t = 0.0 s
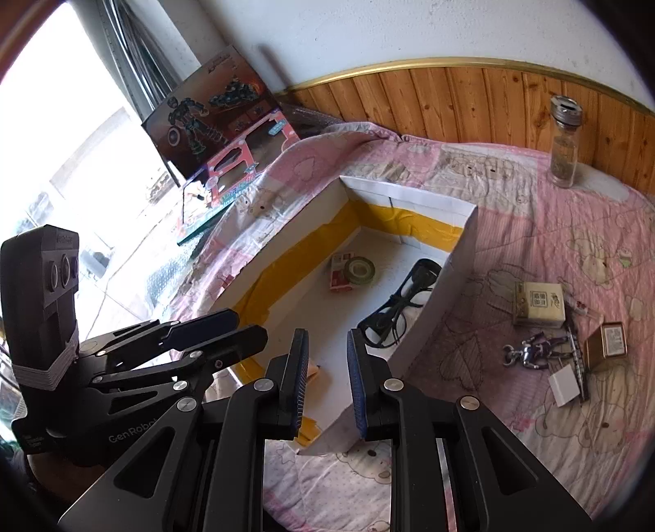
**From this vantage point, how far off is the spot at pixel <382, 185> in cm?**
33.0 cm.

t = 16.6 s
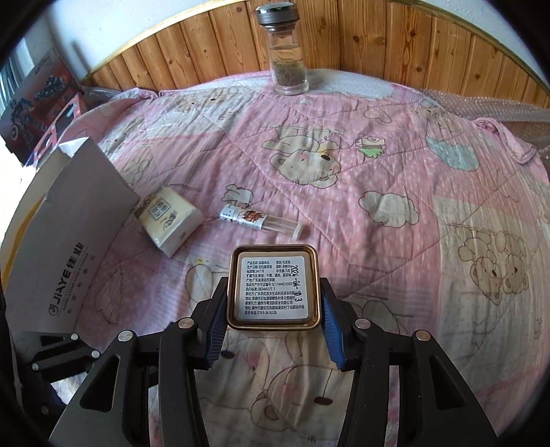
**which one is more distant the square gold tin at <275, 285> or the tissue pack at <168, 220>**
The tissue pack.

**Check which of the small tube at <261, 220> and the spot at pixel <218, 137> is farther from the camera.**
The spot at pixel <218, 137>.

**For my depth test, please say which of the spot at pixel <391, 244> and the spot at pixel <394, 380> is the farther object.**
The spot at pixel <391, 244>.

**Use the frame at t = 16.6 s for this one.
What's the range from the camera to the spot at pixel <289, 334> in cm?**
14.8 cm.

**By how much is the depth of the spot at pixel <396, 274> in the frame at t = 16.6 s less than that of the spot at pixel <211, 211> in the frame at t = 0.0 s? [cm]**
52.3 cm.

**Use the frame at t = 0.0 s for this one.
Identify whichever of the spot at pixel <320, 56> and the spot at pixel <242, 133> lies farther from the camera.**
The spot at pixel <242, 133>.

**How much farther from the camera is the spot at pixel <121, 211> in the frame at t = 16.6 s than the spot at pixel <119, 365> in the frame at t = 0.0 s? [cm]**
11.7 cm.

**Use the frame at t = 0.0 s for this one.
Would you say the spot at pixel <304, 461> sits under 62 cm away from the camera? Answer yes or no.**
Yes.

